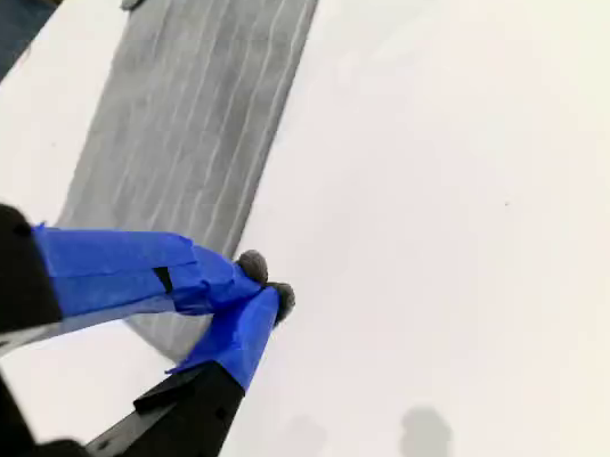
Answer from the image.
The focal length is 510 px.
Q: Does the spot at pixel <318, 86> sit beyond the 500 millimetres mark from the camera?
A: No
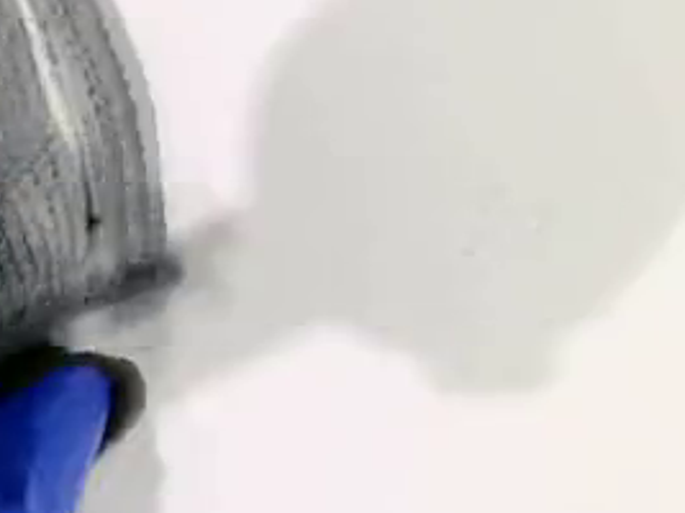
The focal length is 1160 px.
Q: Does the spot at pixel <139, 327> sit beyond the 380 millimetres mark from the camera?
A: No
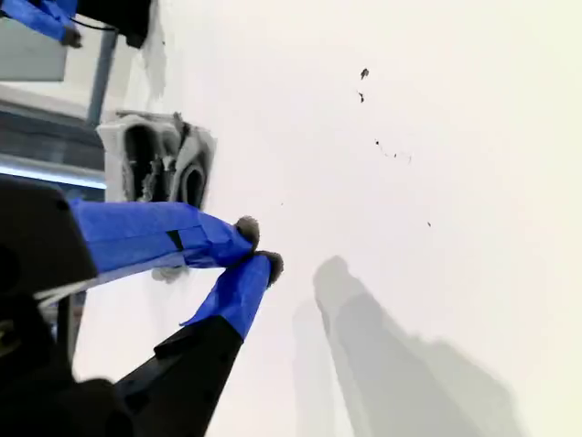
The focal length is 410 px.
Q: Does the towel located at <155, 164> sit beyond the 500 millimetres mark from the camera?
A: No
